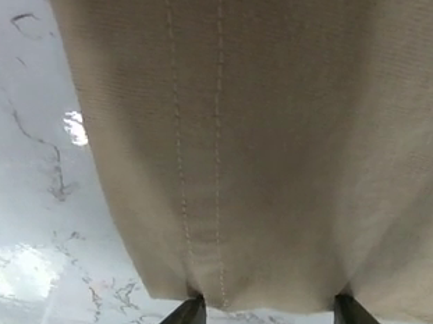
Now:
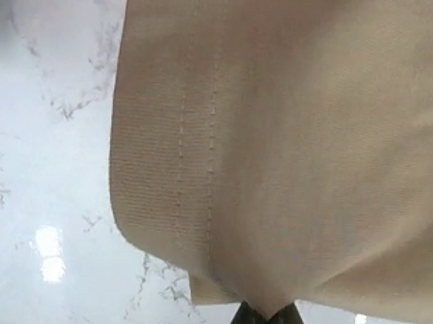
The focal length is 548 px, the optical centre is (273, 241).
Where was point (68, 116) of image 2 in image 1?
out of view
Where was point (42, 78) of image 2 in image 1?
out of view
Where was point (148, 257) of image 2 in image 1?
[97, 295]
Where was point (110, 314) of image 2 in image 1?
out of view
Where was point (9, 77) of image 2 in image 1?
out of view
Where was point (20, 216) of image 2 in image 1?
out of view
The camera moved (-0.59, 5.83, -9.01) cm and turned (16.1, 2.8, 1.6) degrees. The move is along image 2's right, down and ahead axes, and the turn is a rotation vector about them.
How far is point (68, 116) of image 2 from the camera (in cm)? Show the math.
In image 1: out of view, so can't triangulate
Depth ≈ 19.8 cm
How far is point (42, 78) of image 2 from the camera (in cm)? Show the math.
In image 1: out of view, so can't triangulate
Depth ≈ 18.7 cm
